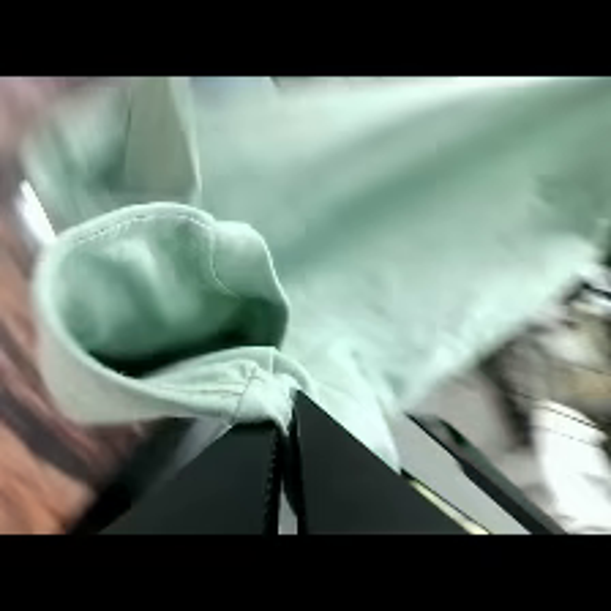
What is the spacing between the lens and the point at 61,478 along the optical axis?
1.794 ft

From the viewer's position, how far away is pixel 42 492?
1.729 ft

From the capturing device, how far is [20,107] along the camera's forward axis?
64.3cm

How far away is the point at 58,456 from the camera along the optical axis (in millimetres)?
555

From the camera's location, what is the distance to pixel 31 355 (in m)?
0.57

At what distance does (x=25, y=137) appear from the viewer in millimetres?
630

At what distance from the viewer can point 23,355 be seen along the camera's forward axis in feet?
1.87

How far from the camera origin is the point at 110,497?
0.58 metres
